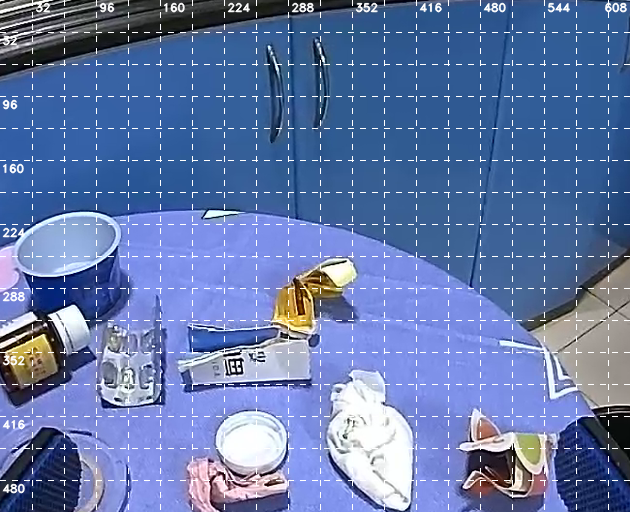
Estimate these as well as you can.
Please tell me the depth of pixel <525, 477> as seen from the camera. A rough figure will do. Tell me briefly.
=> That's 0.27 meters.
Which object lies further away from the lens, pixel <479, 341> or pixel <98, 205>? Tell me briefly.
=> The farther one is pixel <98, 205>.
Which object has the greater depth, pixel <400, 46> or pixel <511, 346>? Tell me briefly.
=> Pixel <400, 46>, by depth.
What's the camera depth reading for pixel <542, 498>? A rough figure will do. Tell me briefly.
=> 0.30 meters or so.
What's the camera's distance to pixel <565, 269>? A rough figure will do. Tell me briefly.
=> 1.27 meters.
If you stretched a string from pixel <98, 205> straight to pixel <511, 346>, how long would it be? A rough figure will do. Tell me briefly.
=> About 0.44 meters.
